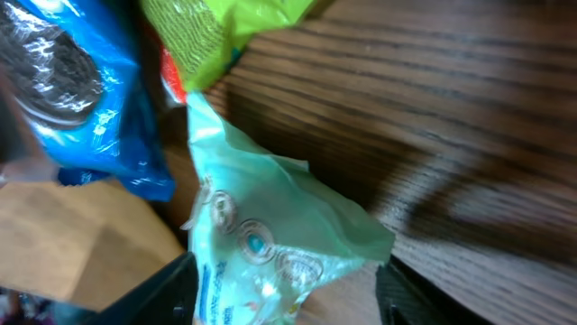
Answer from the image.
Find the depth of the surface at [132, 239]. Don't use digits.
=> Seventeen centimetres
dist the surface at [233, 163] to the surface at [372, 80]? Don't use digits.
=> Five centimetres
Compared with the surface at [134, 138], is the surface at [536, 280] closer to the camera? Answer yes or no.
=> Yes
